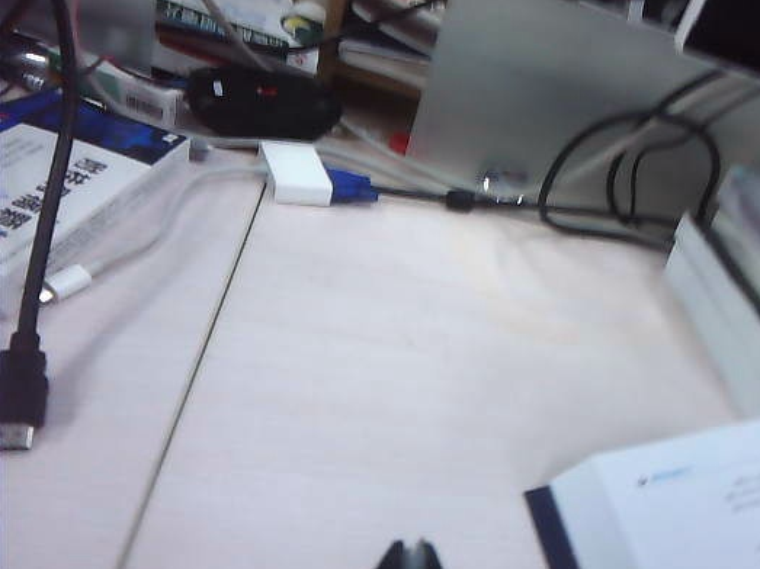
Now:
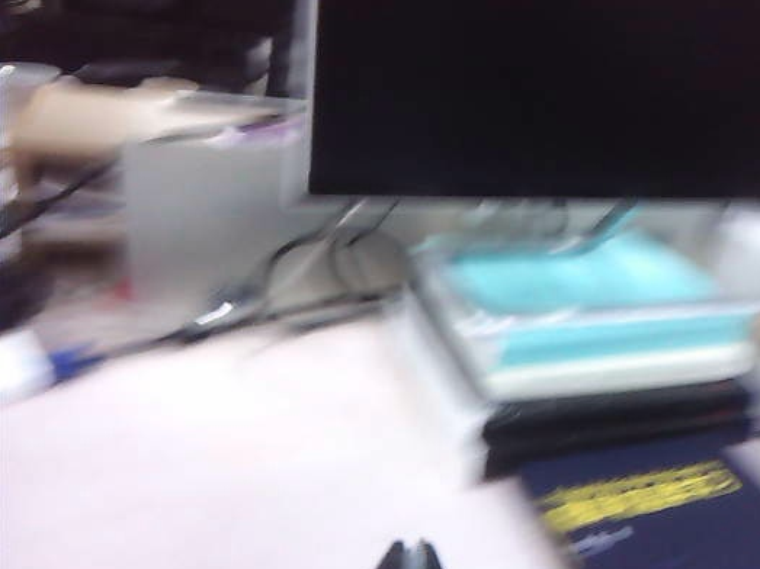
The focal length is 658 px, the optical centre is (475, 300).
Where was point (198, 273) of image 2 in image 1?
[480, 141]
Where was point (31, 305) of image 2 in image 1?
[316, 126]
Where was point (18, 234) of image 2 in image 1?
[316, 54]
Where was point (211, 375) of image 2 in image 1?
[475, 246]
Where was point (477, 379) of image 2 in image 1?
out of view
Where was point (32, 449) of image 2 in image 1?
[307, 256]
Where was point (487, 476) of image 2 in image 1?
out of view
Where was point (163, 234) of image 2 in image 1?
[464, 87]
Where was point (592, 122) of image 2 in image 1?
out of view
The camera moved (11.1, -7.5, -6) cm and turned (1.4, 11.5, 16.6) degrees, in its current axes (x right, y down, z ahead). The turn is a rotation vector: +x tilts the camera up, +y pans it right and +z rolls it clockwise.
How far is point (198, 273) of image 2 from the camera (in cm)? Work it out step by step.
In image 1: (480, 141)
Lens distortion: small
Without the rotation = (480, 141) rotated by (-1.4, -11.5, -16.6) degrees = (304, 179)
Shift in x = 304 - 198 = 106 px
Pixels from centre = 304 - 475 = -171 px
Depth = (focal length * move right - pixels from centre * move ahead) / shift = (658 * 11.1 - (-171) * (-6)) / 106 = (7303.8 - 1026) / 106 = 6277.8 / 106 = 59.2 cm
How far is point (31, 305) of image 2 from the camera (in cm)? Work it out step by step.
In image 1: (316, 126)
Lens distortion: small
Without the rotation = (316, 126) rotated by (-1.4, -11.5, -16.6) degrees = (124, 206)
Shift in y = 206 - 305 = -99 px
Pixels from centre = 206 - 300 = -94 px
Depth = (focal length * move down - pixels from centre * move ahead) / shift = (658 * (-7.5) - (-94) * (-6)) / (-99) = (-4935 - 564) / (-99) = -5499 / (-99) = 55.5 cm
